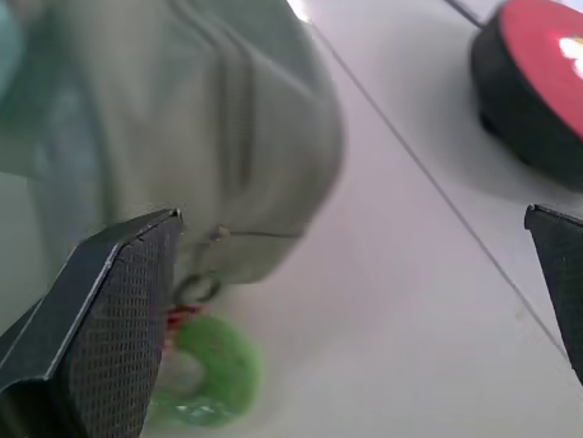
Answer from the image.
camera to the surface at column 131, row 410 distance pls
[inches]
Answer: About 2.9in from the camera.
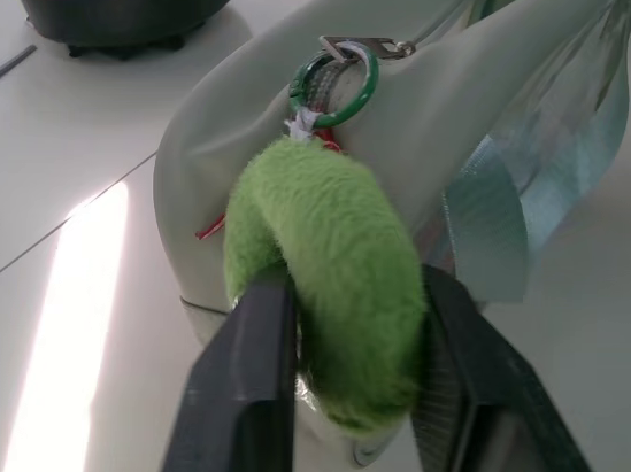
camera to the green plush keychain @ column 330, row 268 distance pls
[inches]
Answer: About 2.9in from the camera.
